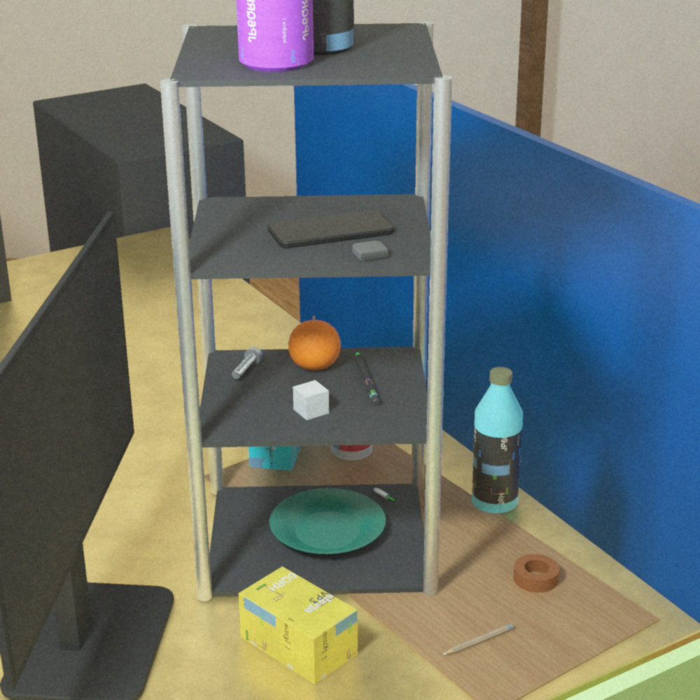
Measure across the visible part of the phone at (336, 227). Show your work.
Real span ≈ 14.5 cm
Edges: (272, 236), (388, 221)
Apparent span = √((388 − 272)² + (236 − 221)²) = 117 px
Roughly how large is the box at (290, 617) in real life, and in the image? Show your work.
Real span ≈ 15.2 cm
Edges: (246, 589), (352, 657)
Apparent span = √((352 − 246)² + (657 − 589)²) = 126 px
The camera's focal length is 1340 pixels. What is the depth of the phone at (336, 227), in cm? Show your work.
Distance = focal length × real span / apparent span = 1340 × 14.5 / 117 = 166.1 cm
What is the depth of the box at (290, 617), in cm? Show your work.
Distance = focal length × real span / apparent span = 1340 × 15.2 / 126 = 161.7 cm
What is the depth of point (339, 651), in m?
1.59
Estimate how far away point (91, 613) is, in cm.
168.1
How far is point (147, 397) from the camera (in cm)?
220.2
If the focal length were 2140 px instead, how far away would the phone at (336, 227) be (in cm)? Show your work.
Distance = focal length × real span / apparent span = 2140 × 14.5 / 117 = 265.2 cm
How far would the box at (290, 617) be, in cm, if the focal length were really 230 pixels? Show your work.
Distance = focal length × real span / apparent span = 230 × 15.2 / 126 = 27.7 cm
